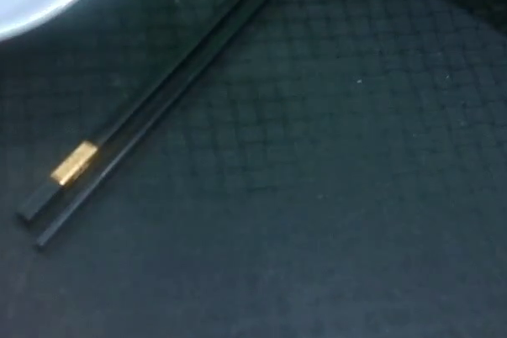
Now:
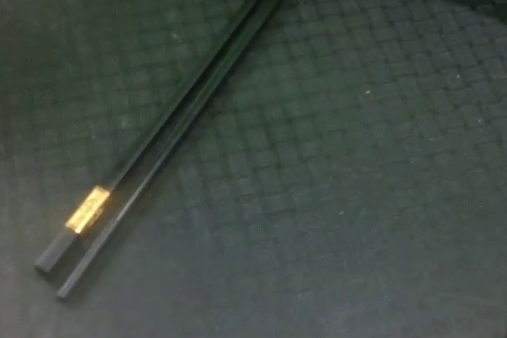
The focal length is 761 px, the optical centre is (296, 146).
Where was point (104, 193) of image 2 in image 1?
[92, 149]
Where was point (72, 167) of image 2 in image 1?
[62, 119]
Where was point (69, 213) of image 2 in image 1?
[55, 164]
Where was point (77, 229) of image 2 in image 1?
[62, 180]
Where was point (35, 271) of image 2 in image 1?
[16, 217]
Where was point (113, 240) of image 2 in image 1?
[96, 196]
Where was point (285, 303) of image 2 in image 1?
[256, 276]
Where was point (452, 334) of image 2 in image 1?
[412, 324]
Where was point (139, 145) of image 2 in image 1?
[131, 105]
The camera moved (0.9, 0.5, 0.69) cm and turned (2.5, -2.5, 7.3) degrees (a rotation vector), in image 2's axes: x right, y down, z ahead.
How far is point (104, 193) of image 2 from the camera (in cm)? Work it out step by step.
Match in image 1: (92, 149)
Lens distortion: small
With the camera's turn undone = (92, 149) rotated by (-2.5, 2.5, -7.3) degrees = (131, 206)
Shift in x = 131 - 104 = 27 px
Pixels from centre = 131 - 296 = -165 px
Depth = (focal length * move right - pixels from centre * move ahead) / shift = (761 * 0.9 - (-165) * 0.69) / 27 = (684.9 - (-113.85)) / 27 = 798.75 / 27 = 29.6 cm
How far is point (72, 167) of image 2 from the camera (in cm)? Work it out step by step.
Match in image 1: (62, 119)
Lens distortion: small
With the camera's turn undone = (62, 119) rotated by (-2.5, 2.5, -7.3) degrees = (98, 180)
Shift in x = 98 - 72 = 26 px
Pixels from centre = 98 - 296 = -198 px
Depth = (focal length * move right - pixels from centre * move ahead) / shift = (761 * 0.9 - (-198) * 0.69) / 26 = (684.9 - (-136.62)) / 26 = 821.52 / 26 = 31.6 cm
